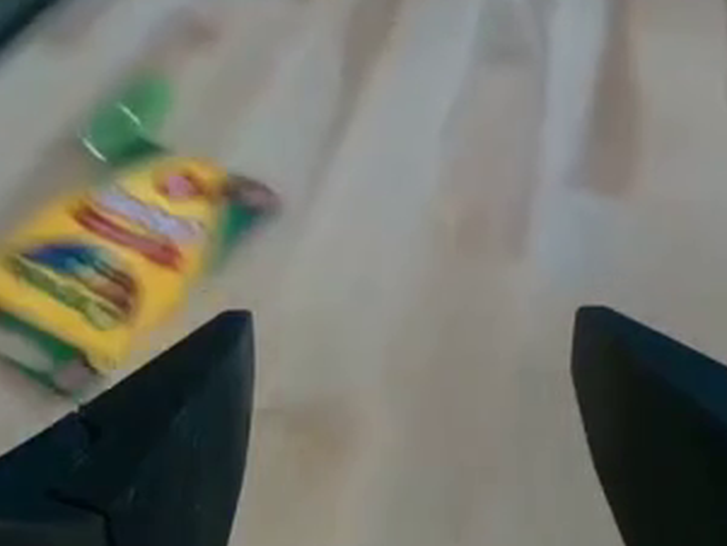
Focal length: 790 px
Input: Of pixel (525, 472) and pixel (513, 93), which one is farther from the camera?
Output: Pixel (513, 93)
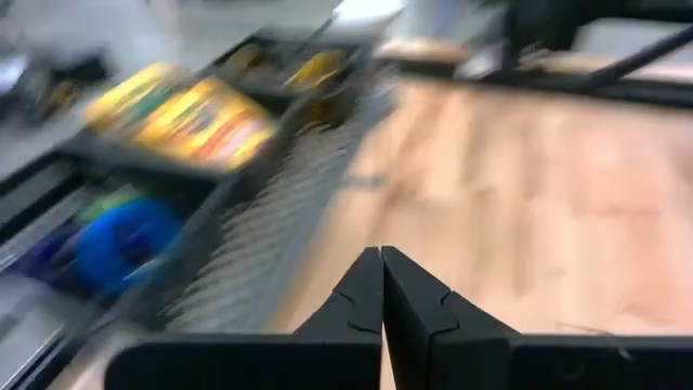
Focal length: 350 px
Input: Of pixel (521, 205) and pixel (644, 311), which one is farther from the camera?
Output: Pixel (521, 205)
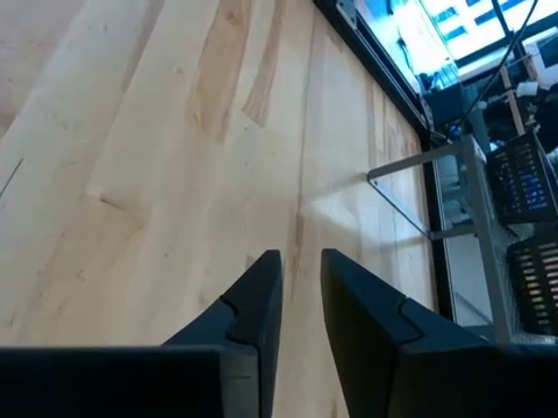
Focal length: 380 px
Input: Of pixel (2, 390) and pixel (140, 181), which one is farther from the camera?
Output: Pixel (140, 181)
